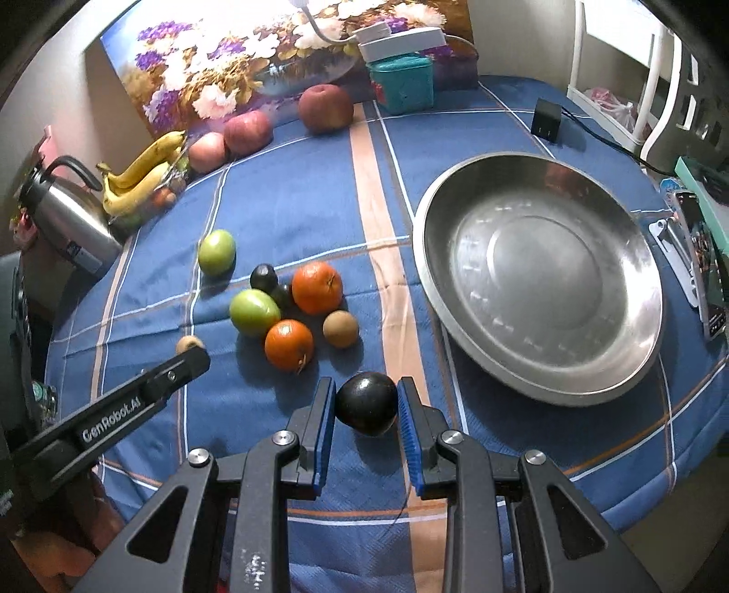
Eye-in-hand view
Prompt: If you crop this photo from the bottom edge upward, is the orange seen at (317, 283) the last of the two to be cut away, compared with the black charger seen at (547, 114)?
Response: No

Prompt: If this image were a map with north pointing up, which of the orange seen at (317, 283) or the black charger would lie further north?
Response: The black charger

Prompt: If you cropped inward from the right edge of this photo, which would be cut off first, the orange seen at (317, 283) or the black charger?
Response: The black charger

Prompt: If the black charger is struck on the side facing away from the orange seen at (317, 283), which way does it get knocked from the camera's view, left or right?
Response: Left

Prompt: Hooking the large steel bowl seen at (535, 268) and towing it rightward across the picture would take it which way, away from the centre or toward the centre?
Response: Away from the centre

